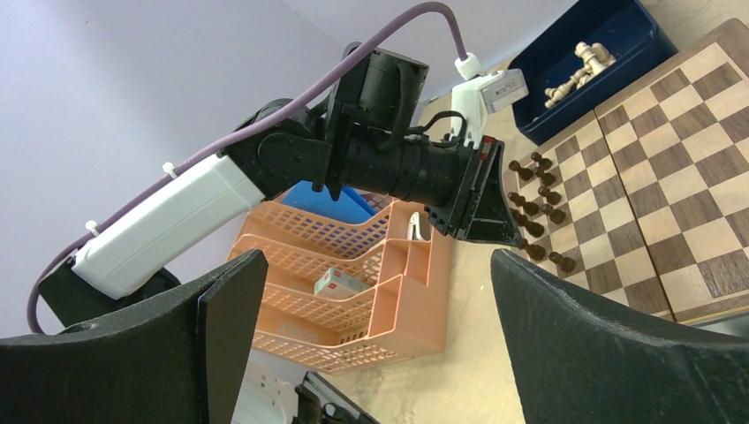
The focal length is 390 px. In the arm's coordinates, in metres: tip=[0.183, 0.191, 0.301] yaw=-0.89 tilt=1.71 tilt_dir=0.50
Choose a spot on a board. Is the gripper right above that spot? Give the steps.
Board: at (596, 238)
Spot straight below the gripper: below the picture
Offset right in the picture: about 0.010 m
Offset up in the picture: about 0.180 m
Picture right, in the arm's axes = (cos(yaw), sin(yaw)) = (cos(-0.89), sin(-0.89)) = (0.629, -0.777)
Picture up, in the arm's axes = (-sin(yaw), cos(yaw)) = (0.777, 0.629)
Move = offset right * picture right + offset up * picture up = 0.010 * (0.629, -0.777) + 0.180 * (0.777, 0.629) = (0.146, 0.105) m
New position = tip + move = (0.183, 0.191) + (0.146, 0.105) = (0.329, 0.296) m
Distance to move = sqrt(0.146^2 + 0.105^2) = 0.180 m
Lined up (within 0.02 m)? 0.180 >= 0.02, so no
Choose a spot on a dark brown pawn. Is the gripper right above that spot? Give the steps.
Dark brown pawn: at (552, 196)
Spot straight below the gripper: below the picture
Offset right in the picture: about -0.003 m
Offset up in the picture: about 0.258 m
Picture right, in the arm's axes = (cos(yaw), sin(yaw)) = (cos(-0.89), sin(-0.89)) = (0.629, -0.777)
Picture up, in the arm's axes = (-sin(yaw), cos(yaw)) = (0.777, 0.629)
Move = offset right * picture right + offset up * picture up = -0.003 * (0.629, -0.777) + 0.258 * (0.777, 0.629) = (0.199, 0.165) m
New position = tip + move = (0.183, 0.191) + (0.199, 0.165) = (0.382, 0.356) m
Distance to move = sqrt(0.199^2 + 0.165^2) = 0.259 m
Lined up (within 0.02 m)? 0.259 >= 0.02, so no
